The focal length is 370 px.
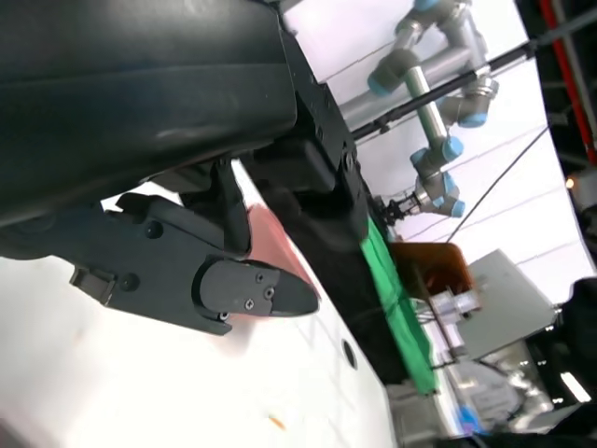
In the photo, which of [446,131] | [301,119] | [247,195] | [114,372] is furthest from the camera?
[446,131]

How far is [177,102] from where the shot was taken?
0.065 meters

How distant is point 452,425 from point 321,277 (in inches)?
30.27

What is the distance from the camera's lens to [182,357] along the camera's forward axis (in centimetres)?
30.0

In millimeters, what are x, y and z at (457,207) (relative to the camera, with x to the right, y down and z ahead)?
(635, -68, 1521)

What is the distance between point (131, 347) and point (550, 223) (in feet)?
7.738

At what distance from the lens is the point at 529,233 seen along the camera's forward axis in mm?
2093

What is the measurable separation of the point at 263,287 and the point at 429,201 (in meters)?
1.308

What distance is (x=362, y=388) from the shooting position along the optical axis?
2.374 ft

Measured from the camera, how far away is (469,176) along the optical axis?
81.11 inches

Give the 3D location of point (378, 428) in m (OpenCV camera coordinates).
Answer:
(0.142, 0.388, 0.695)

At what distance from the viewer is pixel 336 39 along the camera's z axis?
193.1 cm

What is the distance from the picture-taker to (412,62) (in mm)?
1303

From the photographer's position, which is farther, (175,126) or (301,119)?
(301,119)

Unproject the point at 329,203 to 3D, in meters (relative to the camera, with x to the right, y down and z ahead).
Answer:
(0.009, -0.007, 0.133)

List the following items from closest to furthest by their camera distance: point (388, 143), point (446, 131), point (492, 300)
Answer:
point (446, 131) < point (492, 300) < point (388, 143)

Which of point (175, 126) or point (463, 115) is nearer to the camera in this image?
point (175, 126)

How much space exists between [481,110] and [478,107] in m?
0.019

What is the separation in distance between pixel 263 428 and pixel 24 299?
252 millimetres

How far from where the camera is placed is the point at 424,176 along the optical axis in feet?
4.348

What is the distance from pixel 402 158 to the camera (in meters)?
2.027

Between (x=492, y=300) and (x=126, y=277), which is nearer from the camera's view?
(x=126, y=277)

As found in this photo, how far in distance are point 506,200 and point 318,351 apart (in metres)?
1.840
